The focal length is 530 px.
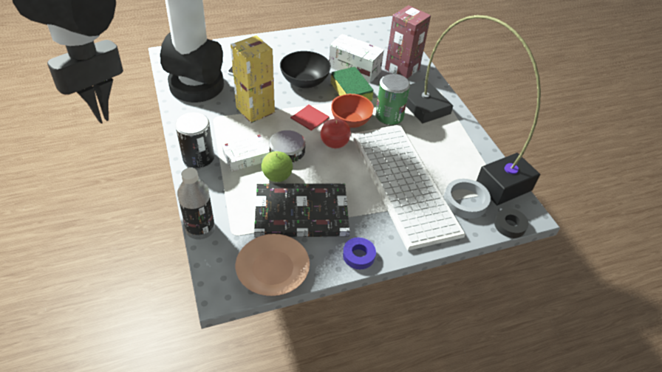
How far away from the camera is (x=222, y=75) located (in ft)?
4.637

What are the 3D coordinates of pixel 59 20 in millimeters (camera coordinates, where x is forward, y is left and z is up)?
(873, 444, 271)

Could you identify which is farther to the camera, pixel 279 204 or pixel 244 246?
pixel 279 204

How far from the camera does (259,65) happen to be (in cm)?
123.6

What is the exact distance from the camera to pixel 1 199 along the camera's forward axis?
6.824 ft

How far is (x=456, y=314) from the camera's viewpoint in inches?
72.61

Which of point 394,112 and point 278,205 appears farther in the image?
point 394,112

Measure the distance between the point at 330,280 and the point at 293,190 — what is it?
23.3cm

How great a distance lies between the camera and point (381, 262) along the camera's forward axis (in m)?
1.077

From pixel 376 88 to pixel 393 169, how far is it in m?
0.329

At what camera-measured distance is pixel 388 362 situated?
67.48 inches

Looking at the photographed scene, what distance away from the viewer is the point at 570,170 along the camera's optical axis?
2.358 metres

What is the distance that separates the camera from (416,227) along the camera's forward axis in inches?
44.05

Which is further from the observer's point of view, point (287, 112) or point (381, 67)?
point (381, 67)

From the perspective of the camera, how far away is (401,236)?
3.657ft

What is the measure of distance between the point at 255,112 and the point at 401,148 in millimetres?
371

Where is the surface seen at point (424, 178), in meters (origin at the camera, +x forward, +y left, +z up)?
(1.216, -0.213, 0.016)

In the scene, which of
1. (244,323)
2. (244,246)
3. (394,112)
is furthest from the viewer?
(244,323)

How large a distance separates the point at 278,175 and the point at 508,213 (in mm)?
508

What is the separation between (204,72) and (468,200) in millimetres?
708

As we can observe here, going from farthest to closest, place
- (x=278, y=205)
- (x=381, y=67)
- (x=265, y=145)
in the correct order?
(x=381, y=67) → (x=265, y=145) → (x=278, y=205)

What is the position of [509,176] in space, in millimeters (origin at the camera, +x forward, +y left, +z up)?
(1176, -393, 20)

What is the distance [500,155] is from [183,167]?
0.759 m
